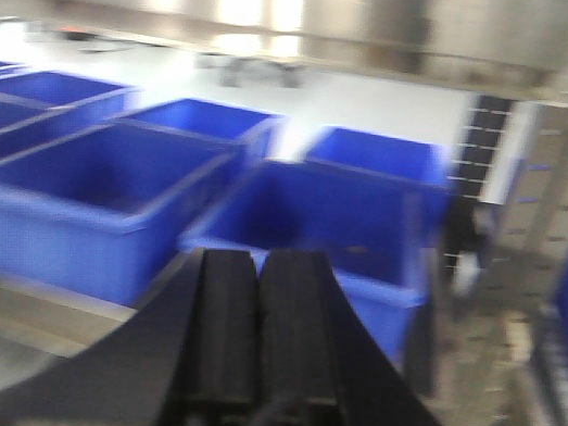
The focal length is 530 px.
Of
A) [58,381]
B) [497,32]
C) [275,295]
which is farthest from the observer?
[497,32]

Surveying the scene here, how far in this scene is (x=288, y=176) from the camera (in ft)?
4.020

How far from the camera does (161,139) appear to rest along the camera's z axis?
1.188 m

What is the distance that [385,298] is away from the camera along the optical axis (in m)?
0.815

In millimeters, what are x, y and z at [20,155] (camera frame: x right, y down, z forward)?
(-516, -111, 1018)

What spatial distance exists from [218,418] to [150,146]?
1.180m

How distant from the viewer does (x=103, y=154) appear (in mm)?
1227

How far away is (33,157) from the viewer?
105.3 centimetres

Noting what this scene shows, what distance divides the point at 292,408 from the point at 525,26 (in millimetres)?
550

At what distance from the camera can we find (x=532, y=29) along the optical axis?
0.530 m

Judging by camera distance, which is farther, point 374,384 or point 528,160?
point 528,160

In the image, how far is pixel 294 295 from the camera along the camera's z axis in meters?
0.105

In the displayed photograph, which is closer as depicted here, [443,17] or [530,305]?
[443,17]

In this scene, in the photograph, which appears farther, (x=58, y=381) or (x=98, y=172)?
(x=98, y=172)

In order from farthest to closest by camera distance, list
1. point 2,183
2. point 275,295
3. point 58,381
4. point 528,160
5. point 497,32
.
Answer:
point 2,183 > point 528,160 > point 497,32 > point 275,295 > point 58,381

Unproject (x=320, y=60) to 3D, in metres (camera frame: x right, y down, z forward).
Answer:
(0.042, -0.172, 0.598)

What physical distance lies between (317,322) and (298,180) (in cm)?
114.8

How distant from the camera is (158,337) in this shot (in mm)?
83

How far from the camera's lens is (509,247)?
0.779 m

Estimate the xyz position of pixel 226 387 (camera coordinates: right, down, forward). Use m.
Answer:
(-0.009, 0.026, 0.083)

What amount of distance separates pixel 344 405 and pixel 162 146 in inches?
45.92

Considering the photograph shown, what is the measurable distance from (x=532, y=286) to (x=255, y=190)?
55.2 centimetres

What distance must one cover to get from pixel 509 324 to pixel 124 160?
860 mm
